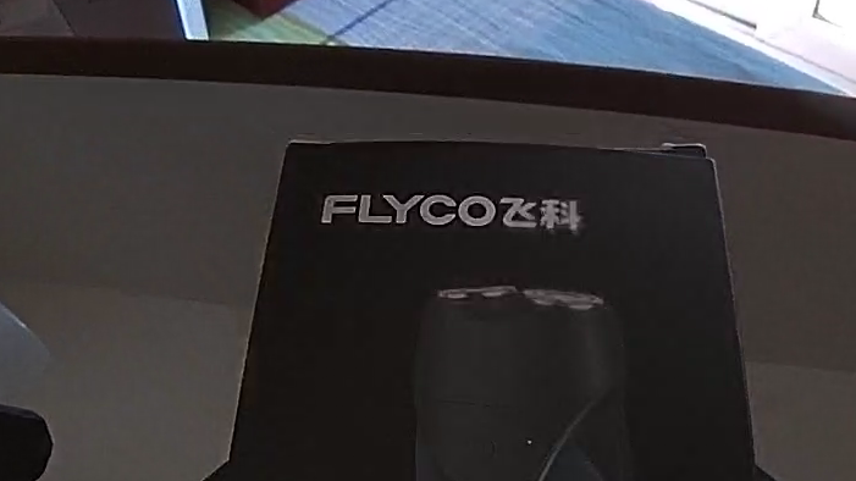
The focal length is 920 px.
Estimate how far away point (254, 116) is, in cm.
23.1
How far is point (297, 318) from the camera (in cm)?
12.6
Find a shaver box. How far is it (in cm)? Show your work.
Position in the image: (493, 393)
Endpoints: (233, 435), (750, 435)
Size in pixels = 750 - 233 = 517 px
Physical size ≈ 6.9 cm
Distance = focal length * physical size / size in pixels = 920 * 6.9 / 517 = 12.3 cm
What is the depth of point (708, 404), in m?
0.118
